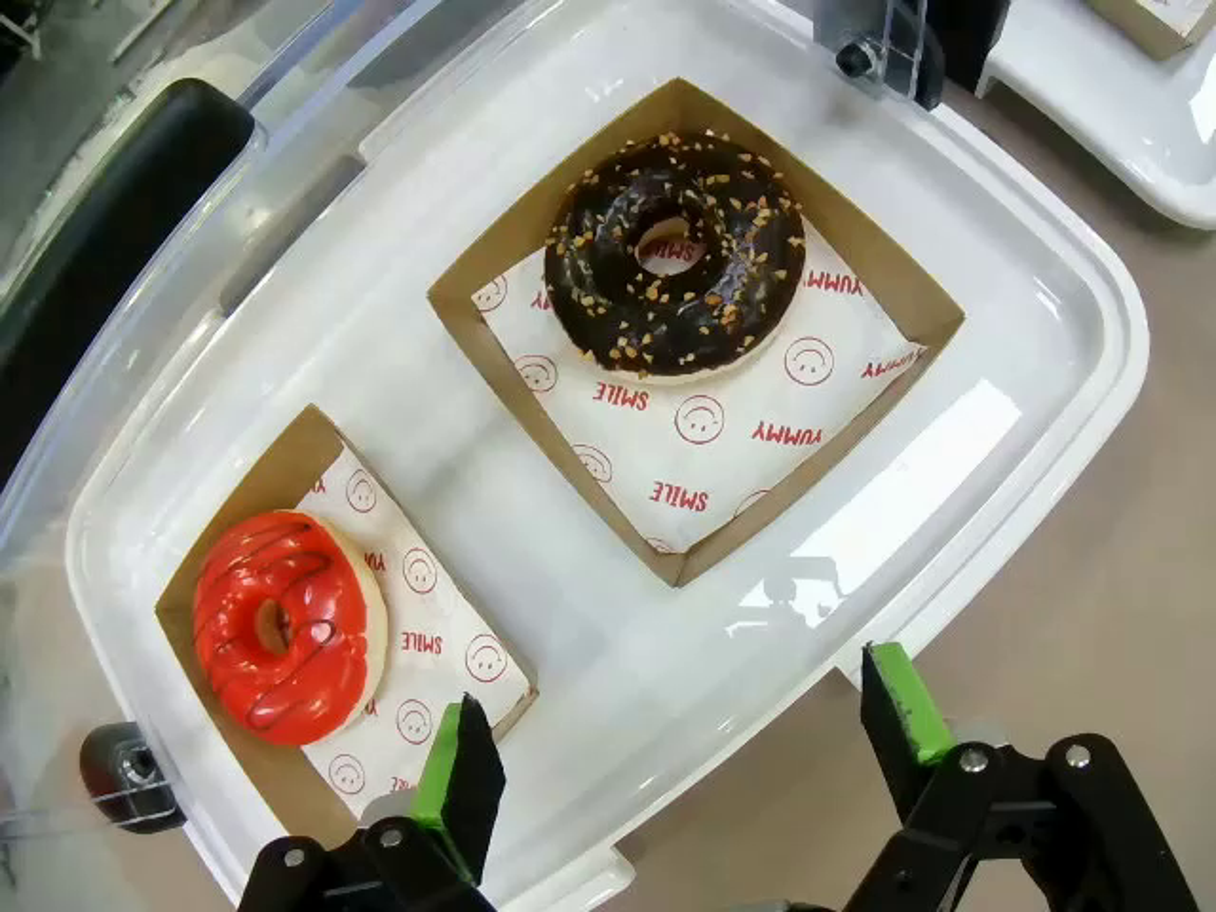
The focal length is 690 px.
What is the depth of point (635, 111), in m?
0.232
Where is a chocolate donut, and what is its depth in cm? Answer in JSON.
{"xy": [635, 322], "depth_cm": 22.1}
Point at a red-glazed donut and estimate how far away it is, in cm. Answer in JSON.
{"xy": [280, 570], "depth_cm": 24.2}
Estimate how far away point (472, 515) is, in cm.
25.4
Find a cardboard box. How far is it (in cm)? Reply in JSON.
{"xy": [677, 105], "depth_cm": 23.3}
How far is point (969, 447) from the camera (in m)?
0.212
